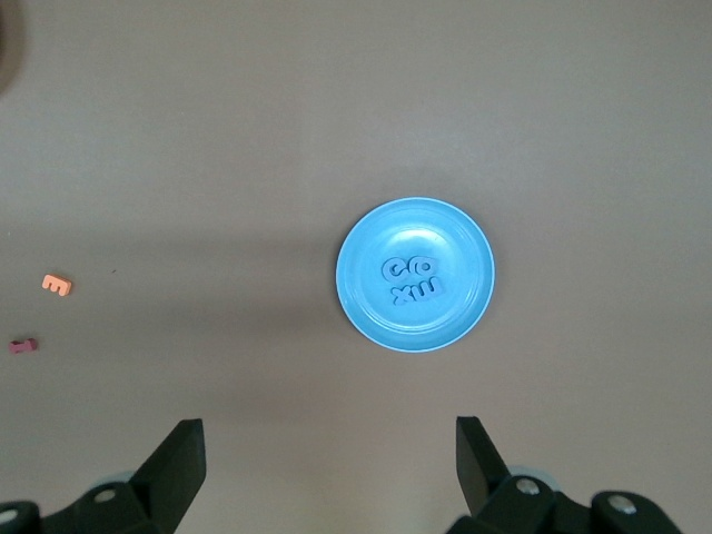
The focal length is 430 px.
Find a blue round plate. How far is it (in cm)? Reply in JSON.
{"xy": [416, 261], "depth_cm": 55.2}
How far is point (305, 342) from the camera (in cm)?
58.0
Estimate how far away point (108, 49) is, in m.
0.519
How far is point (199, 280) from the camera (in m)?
0.567
